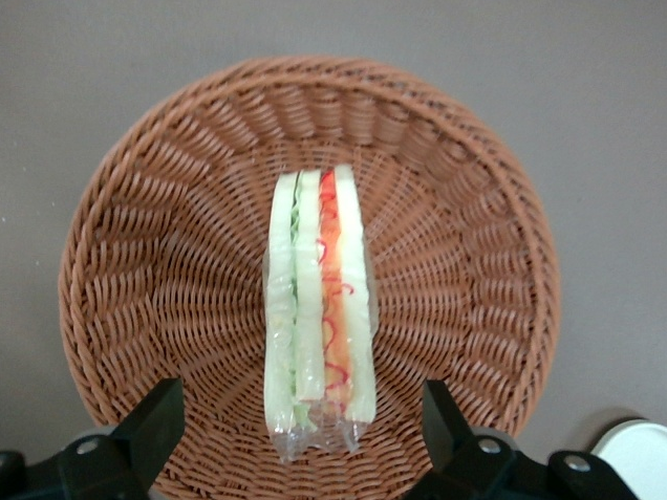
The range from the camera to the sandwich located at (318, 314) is 0.18 metres.
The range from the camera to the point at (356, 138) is 0.26 metres.
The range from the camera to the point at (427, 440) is 0.14 metres.
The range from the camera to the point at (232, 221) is 0.27 metres.
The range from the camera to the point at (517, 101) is 0.28 metres.
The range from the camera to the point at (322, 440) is 0.17 metres.
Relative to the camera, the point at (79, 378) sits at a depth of 0.24 metres.
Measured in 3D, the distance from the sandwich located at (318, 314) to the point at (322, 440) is 0.05 metres.
